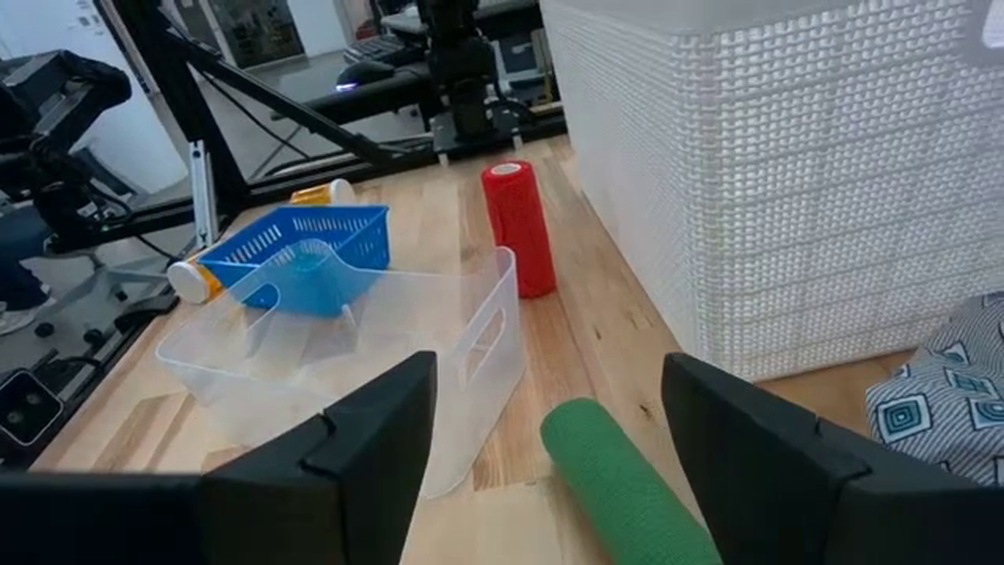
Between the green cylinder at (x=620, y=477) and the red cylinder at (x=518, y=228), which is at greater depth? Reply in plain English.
Between the green cylinder at (x=620, y=477) and the red cylinder at (x=518, y=228), the one lying at greater depth is the red cylinder.

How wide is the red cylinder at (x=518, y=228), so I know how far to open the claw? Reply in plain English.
The physical width of the red cylinder at (x=518, y=228) comes out to 3.9 cm.

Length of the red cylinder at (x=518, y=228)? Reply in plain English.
Along its longest axis, the red cylinder at (x=518, y=228) measures 10.5 cm.

